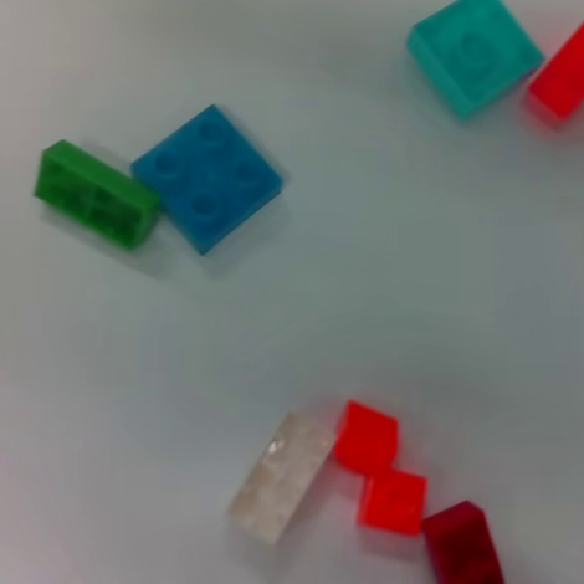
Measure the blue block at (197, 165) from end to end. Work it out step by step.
Actual size ≈ 3.2 cm
Edges: (171, 135), (244, 220)
Size in pixels = √((244 - 171)² + (220 - 135)²) = 112 px
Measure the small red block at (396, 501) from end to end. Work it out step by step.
Actual size ≈ 1.6 cm
Edges: (362, 493), (423, 507)
Size in pixels = √((423 - 362)² + (507 - 493)²) = 63 px
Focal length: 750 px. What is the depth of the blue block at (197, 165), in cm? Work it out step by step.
Distance = focal length · actual size / size in pixels = 750 · 3.2 / 112 = 21.4 cm
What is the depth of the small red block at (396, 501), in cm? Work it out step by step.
Distance = focal length · actual size / size in pixels = 750 · 1.6 / 63 = 19.0 cm
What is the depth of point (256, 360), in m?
0.214
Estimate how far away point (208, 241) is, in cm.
21.1
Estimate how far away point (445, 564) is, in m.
0.197
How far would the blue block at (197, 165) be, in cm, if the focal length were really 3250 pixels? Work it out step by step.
Distance = focal length · actual size / size in pixels = 3250 · 3.2 / 112 = 92.9 cm
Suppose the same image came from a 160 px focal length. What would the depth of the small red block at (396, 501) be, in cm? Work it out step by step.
Distance = focal length · actual size / size in pixels = 160 · 1.6 / 63 = 4.1 cm
